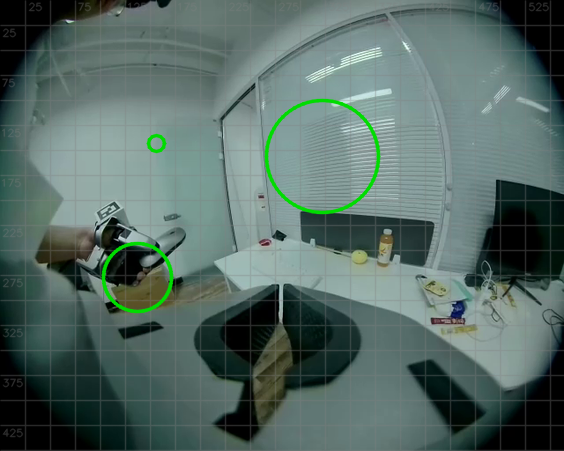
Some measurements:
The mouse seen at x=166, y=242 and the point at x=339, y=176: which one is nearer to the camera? the mouse seen at x=166, y=242
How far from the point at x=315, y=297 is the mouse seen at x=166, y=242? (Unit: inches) 10.7 in
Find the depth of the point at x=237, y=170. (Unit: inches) 83.1 in
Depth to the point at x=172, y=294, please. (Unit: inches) 50.2 in
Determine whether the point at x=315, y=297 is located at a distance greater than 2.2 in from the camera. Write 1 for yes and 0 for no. 1
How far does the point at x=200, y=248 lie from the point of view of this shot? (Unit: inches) 66.6 in
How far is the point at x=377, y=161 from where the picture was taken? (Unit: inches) 21.8 in
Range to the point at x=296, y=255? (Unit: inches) 32.6 in
